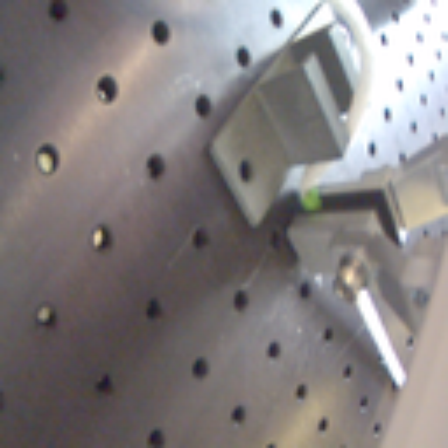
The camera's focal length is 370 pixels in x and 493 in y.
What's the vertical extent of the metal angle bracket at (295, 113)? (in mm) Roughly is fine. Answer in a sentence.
In this pose, the height of the metal angle bracket at (295, 113) is 29 millimeters.
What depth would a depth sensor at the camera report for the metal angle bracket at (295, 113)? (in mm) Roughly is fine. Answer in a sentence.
The depth of the metal angle bracket at (295, 113) is 129 millimeters.
